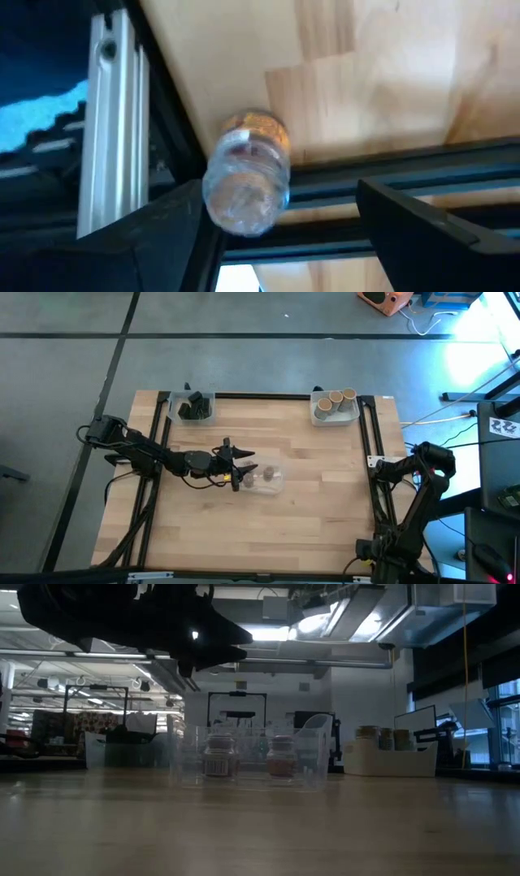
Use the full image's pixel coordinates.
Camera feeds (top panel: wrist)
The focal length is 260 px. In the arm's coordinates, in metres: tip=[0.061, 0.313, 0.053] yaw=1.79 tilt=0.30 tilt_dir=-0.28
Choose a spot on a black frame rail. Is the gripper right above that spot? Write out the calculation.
Black frame rail: pixel (463, 172)
Spot straight below the gripper: (286, 175)
Error right in the image ≈ 0.095 m
Error up in the image ≈ -0.015 m
Image right, in the arm's axes = (cos(yaw), sin(yaw)) = (cos(1.79), sin(1.79)) = (-0.217, 0.976)
Image up, in the arm's axes = (-sin(yaw), cos(yaw)) = (-0.976, -0.217)
Move = error right × image right + error up × image up = 0.095 × (-0.217, 0.976) + (-0.015) × (-0.976, -0.217) = (-0.006, 0.096) m
Goal = tip + move = (0.061, 0.313) + (-0.006, 0.096) = (0.055, 0.409) m
Length of the move = √((-0.006)² + 0.096²) = 0.096 m
Lined up (within 0.02 m)? 0.096 ≥ 0.02, so no
